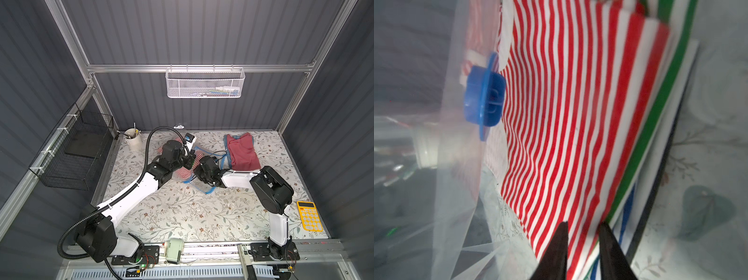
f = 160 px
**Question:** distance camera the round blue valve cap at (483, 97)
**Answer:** The picture puts the round blue valve cap at (483, 97) at a depth of 9.0 cm.

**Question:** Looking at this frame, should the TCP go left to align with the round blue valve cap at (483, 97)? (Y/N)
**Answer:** Y

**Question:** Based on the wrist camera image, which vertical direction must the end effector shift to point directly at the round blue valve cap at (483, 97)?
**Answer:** In the wrist camera frame, the gripper points at the round blue valve cap at (483, 97) by going up.

